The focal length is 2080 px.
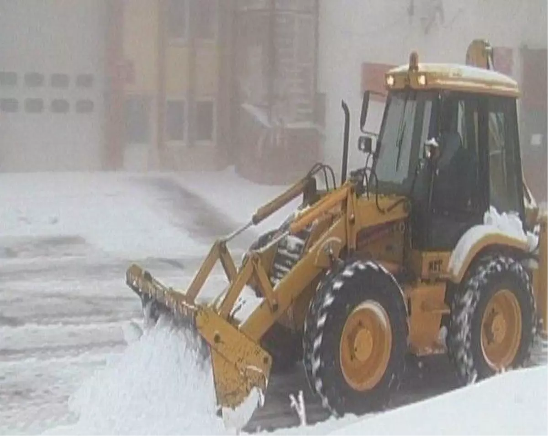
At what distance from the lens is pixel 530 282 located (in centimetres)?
1508

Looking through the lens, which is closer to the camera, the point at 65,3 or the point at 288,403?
the point at 288,403

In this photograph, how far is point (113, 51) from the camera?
36.5 meters

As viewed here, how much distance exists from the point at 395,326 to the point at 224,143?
25.4 m

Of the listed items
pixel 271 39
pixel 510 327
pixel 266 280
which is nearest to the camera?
pixel 266 280

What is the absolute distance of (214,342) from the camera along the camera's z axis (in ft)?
37.2

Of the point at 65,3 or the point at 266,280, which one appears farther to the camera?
the point at 65,3

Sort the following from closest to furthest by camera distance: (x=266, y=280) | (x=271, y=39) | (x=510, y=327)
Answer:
1. (x=266, y=280)
2. (x=510, y=327)
3. (x=271, y=39)

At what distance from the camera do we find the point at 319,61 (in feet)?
119

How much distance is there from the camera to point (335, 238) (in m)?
12.9

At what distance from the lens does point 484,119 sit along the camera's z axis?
14187 millimetres

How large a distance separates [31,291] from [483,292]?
26.6ft

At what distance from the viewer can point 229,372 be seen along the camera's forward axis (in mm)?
11422

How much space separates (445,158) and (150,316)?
2.28 m

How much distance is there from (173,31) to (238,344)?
26419mm

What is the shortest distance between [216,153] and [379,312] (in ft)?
83.8

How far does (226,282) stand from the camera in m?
16.9

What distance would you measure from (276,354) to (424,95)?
2016mm

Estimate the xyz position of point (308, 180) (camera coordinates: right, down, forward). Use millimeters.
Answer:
(238, -257, 14344)

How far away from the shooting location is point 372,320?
497 inches

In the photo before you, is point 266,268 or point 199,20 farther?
point 199,20

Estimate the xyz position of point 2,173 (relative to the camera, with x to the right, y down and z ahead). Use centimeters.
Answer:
(-459, -75, 3506)

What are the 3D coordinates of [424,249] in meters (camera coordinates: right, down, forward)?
(1.00, 0.21, 13.77)
